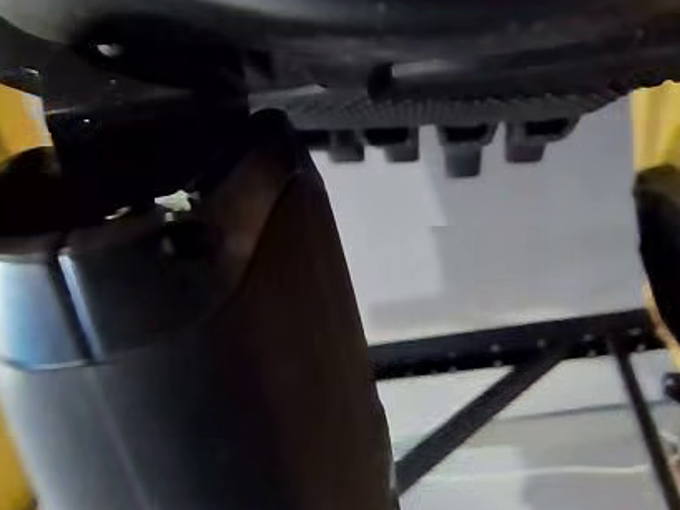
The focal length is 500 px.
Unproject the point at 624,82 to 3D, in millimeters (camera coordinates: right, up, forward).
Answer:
(44, 26, 72)

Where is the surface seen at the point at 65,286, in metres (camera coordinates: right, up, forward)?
(-0.028, -0.003, 0.055)

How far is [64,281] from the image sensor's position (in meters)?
0.055

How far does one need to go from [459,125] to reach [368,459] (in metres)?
0.062

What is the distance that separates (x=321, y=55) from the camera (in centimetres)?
6.3

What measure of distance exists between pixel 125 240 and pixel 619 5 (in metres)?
0.061

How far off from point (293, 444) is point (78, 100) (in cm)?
5.3

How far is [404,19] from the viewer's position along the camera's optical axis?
0.176ft

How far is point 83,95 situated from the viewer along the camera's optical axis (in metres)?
0.068

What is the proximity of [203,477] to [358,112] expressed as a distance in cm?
6.1

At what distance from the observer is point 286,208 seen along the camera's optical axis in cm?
6.9

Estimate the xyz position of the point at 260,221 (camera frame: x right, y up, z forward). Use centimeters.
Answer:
(-1.0, 0.4, 6.4)

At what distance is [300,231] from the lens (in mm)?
71

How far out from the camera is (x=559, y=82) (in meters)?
0.073

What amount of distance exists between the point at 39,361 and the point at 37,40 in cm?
4.2

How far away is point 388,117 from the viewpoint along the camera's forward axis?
0.092 metres

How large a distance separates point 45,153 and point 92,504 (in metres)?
0.045

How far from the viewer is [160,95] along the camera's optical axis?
0.221 feet
